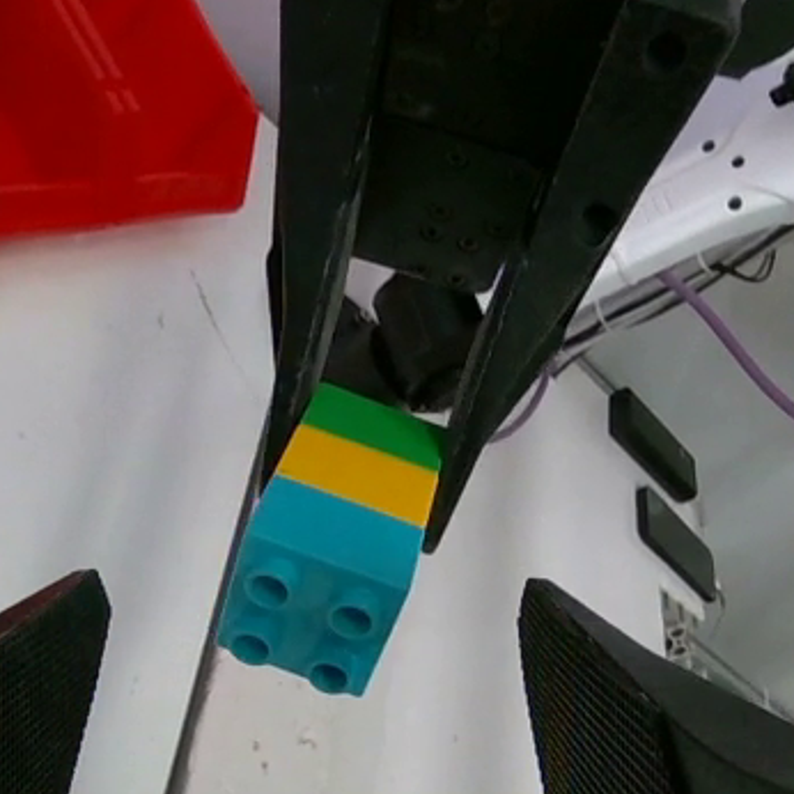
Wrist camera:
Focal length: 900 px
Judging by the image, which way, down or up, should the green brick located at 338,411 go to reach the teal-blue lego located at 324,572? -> down
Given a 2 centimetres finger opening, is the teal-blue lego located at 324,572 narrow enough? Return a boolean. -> false
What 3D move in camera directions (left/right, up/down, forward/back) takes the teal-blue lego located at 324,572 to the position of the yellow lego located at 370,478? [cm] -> 0.9 centimetres right, then 1.7 centimetres up, then 2.1 centimetres forward
